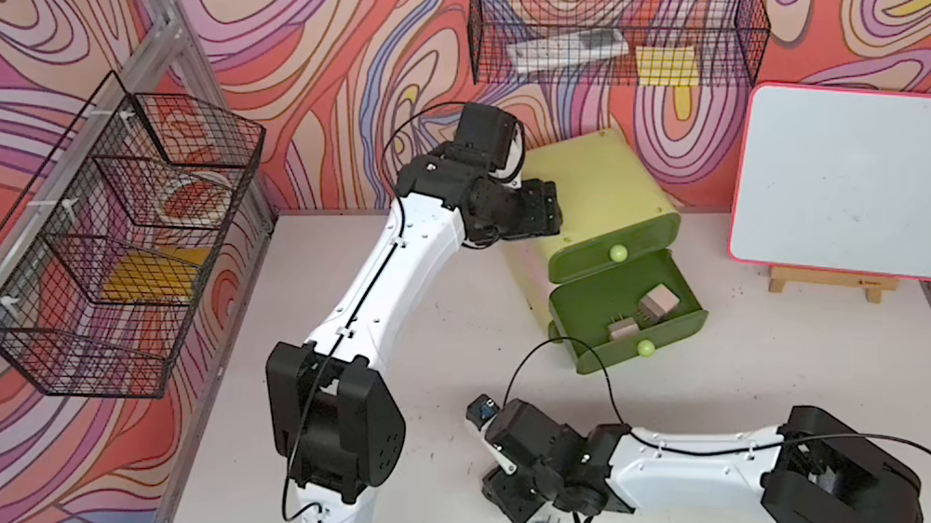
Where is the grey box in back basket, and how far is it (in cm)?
(556, 52), 90.8 cm
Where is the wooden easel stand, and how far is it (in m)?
(780, 277), 1.098 m
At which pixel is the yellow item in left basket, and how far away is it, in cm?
(141, 274), 72.8 cm
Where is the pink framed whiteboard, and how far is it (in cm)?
(829, 177), 102.7 cm
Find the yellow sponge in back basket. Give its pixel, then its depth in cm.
(679, 60), 91.9 cm
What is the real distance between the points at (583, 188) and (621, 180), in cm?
5.9
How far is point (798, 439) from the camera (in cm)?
54.2
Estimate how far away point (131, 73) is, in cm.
86.6
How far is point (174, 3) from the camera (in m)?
0.93
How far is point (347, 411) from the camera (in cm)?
52.5
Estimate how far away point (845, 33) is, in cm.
101.6
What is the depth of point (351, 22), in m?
0.99
